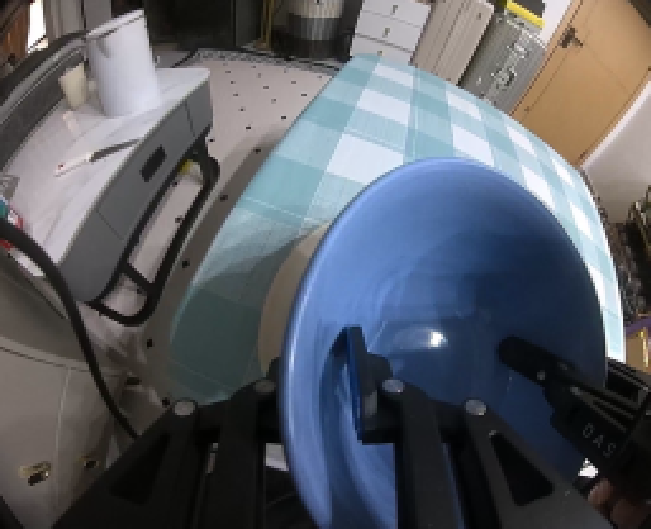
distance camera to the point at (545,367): 100 millimeters.
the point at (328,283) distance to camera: 81 millimeters.
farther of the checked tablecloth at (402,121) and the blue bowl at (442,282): The checked tablecloth.
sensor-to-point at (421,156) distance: 294 millimeters.
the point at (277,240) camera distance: 213 millimeters.
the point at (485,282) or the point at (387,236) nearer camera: The point at (387,236).
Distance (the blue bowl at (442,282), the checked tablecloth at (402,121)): 276 millimeters.
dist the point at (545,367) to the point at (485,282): 66 millimeters.
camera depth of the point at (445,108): 377 millimeters.
